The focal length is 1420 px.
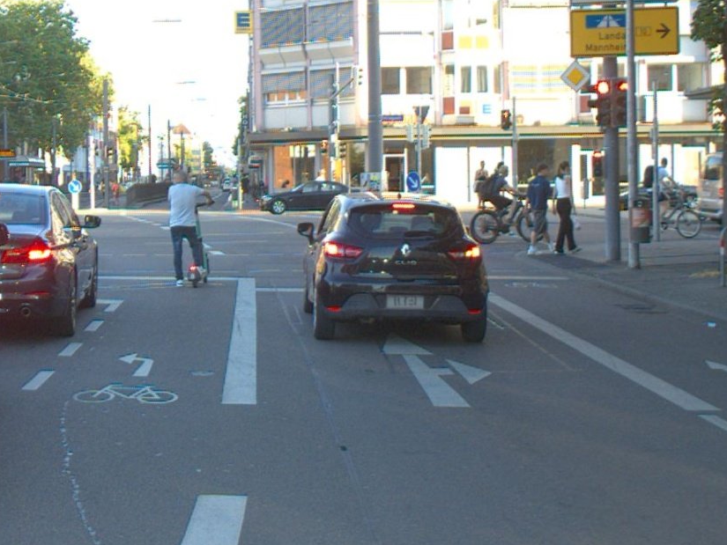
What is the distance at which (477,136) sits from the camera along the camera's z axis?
7037 centimetres

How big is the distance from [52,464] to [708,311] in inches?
432

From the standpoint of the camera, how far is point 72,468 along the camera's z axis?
315 inches

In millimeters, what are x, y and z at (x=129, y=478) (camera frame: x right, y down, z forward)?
(-1265, 1068, 7706)

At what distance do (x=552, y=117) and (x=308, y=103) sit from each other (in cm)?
1201

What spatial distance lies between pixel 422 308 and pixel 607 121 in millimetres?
58428

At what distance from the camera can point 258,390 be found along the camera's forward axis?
11.0m

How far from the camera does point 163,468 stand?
8.04 meters

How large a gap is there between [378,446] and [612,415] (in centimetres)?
217

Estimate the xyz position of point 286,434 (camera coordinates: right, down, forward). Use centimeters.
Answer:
(-49, 98, 911)

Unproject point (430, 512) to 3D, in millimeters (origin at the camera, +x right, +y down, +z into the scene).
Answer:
(319, 1121, 7156)

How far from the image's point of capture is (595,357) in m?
13.5

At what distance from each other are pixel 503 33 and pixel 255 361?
5939 centimetres

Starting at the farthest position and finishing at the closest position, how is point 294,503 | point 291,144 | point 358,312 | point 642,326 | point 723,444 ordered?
point 291,144, point 642,326, point 358,312, point 723,444, point 294,503

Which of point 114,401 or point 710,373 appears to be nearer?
point 114,401

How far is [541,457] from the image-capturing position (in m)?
8.67

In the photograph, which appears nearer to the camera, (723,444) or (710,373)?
(723,444)

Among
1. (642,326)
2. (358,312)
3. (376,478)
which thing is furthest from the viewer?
(642,326)

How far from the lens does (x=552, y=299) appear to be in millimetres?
19630

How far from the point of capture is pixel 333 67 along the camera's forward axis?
69.9m

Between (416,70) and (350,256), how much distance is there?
197 ft

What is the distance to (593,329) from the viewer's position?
16.0 metres

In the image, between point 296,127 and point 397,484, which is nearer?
point 397,484
